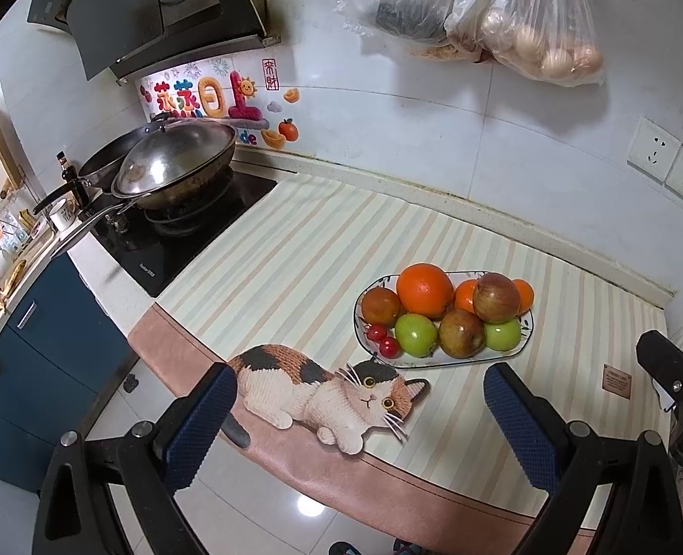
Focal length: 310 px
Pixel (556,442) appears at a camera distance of 2.3 inches.
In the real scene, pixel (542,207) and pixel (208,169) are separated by 25.7 inches, point to point.
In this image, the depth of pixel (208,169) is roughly 21.1 inches.
